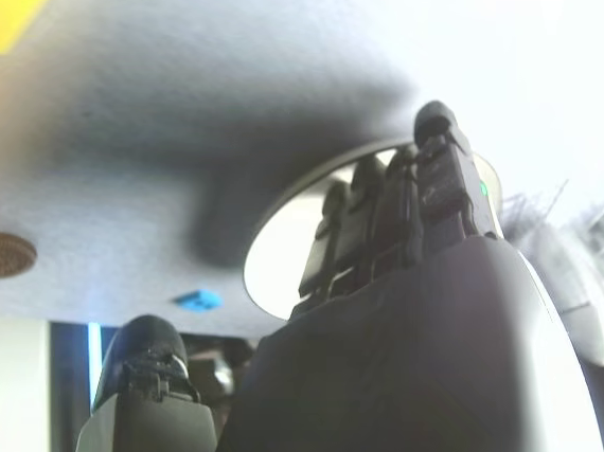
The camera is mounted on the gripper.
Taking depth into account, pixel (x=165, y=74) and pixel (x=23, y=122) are 2in apart.
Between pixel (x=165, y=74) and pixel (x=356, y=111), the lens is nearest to pixel (x=165, y=74).
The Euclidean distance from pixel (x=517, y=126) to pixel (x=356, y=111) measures 5in.
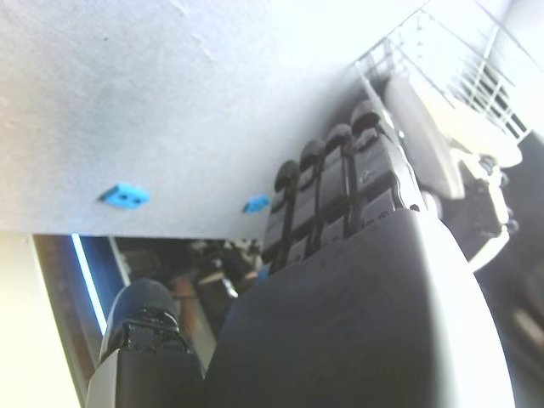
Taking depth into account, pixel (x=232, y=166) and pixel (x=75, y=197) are 7in apart.
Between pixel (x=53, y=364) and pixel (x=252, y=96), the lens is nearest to pixel (x=252, y=96).
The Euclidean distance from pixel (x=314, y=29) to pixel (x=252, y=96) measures 3in.
